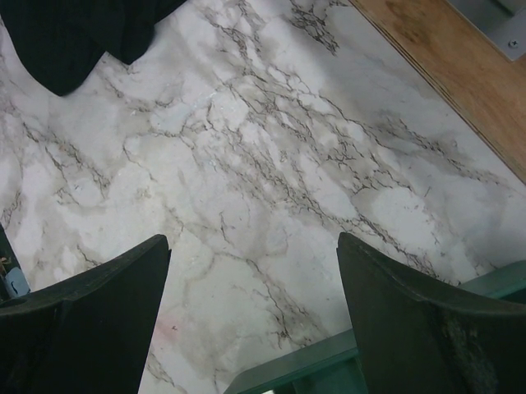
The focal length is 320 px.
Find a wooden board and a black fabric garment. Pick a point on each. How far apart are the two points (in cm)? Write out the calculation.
Wooden board: at (482, 85), depth ≈ 28.8 cm
Black fabric garment: at (61, 37), depth ≈ 34.6 cm
Offset in the image plane ≈ 42.4 cm
Depth offset = 34.6 − 28.8 = 5.8 cm
Total distance = √(offset in the image plane² + depth offset²) = √(42.4² + 5.8²) = 42.8 cm
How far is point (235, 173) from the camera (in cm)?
30.9
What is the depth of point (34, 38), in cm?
35.0
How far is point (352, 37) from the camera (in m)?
0.321
